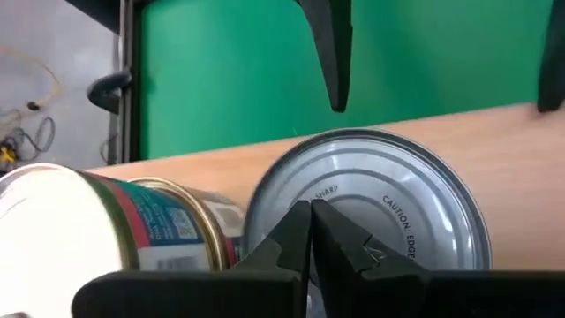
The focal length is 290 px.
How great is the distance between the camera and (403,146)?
0.099 metres

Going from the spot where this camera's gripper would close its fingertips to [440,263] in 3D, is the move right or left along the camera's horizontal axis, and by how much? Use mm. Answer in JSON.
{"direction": "right", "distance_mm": 40}

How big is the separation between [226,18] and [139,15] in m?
0.155

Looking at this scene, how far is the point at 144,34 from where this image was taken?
0.415 meters

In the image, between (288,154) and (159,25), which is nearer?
(288,154)

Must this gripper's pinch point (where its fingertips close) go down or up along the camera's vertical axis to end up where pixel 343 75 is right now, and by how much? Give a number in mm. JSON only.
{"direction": "up", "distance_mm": 63}

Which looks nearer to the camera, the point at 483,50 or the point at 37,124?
the point at 483,50

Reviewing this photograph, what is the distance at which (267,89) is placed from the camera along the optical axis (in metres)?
0.324

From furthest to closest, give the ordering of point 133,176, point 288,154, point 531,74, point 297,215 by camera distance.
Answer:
point 531,74, point 133,176, point 288,154, point 297,215

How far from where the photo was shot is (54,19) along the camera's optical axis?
190.6 centimetres

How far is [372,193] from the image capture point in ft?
0.333

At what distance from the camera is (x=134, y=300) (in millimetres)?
36

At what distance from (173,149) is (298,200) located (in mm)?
288

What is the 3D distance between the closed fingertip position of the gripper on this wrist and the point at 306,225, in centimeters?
2.8

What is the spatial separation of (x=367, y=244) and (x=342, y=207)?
3.5 centimetres

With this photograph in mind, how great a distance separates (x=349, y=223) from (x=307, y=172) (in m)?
0.033

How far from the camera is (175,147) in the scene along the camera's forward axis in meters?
0.357

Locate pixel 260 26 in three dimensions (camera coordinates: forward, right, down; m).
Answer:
(0.344, -0.029, -0.164)

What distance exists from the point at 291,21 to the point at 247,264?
1.068 feet

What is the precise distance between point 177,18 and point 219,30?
80 millimetres

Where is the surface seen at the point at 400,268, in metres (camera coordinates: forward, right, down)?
(0.059, 0.024, 0.022)

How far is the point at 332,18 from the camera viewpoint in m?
0.137

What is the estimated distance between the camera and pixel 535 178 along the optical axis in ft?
0.350

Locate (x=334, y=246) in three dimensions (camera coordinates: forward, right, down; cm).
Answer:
(7.3, 1.3, 2.1)

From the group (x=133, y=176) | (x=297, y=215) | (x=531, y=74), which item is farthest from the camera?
(x=531, y=74)

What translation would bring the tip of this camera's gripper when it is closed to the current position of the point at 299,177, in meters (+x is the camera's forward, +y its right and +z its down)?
(0.002, -0.004, -0.013)

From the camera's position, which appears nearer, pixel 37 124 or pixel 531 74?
pixel 531 74
